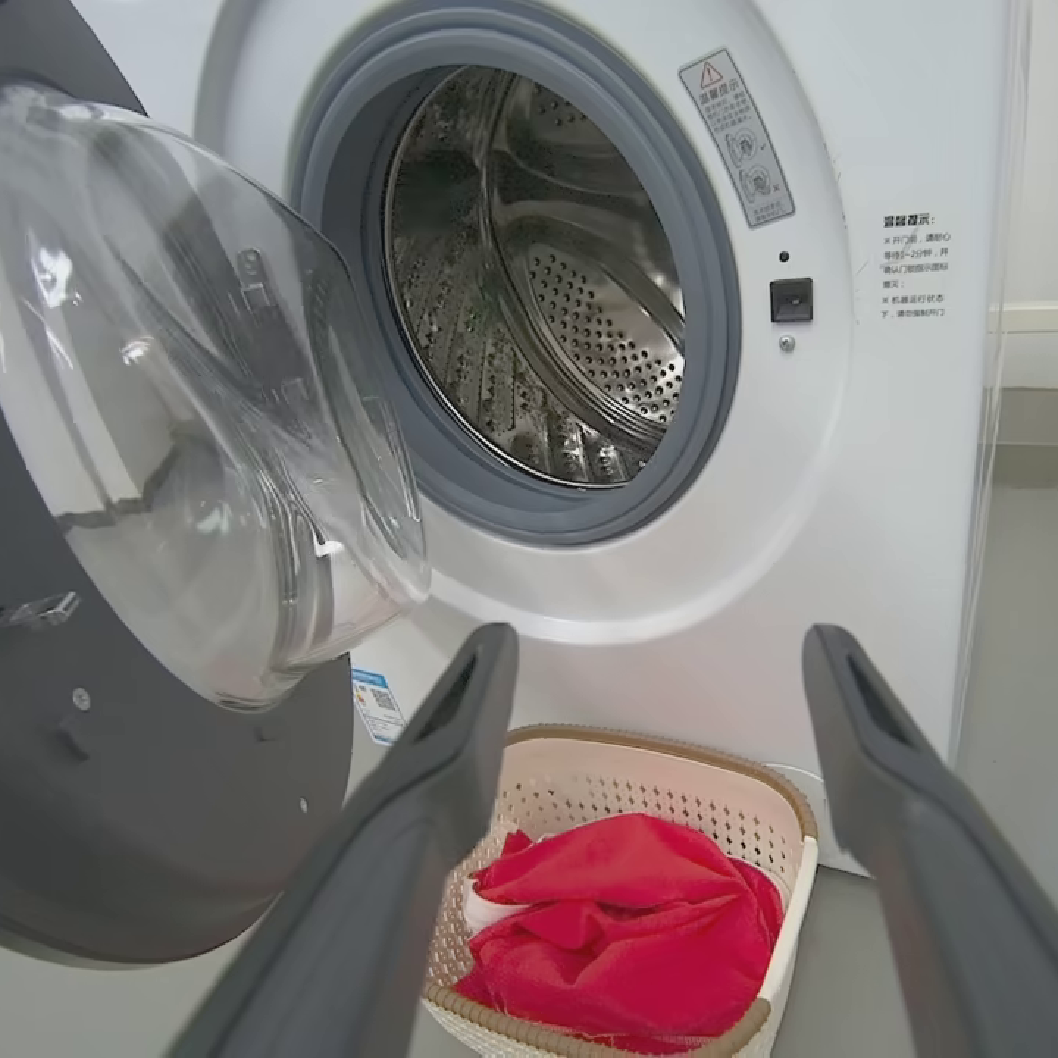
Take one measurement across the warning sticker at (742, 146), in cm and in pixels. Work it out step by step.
Real span ≈ 8.5 cm
Endpoints: (702, 59), (777, 219)
Span in the image = sqrt((777 - 702)^2 + (219 - 59)^2) = 177 px
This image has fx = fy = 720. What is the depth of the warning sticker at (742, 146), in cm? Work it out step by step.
Depth = focal length * real span / span in the image = 720 * 8.5 / 177 = 34.6 cm
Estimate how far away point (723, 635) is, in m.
0.523
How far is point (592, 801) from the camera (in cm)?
65.4
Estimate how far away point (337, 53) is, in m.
0.435
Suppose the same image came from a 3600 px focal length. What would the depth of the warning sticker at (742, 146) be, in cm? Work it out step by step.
Depth = focal length * real span / span in the image = 3600 * 8.5 / 177 = 172.9 cm
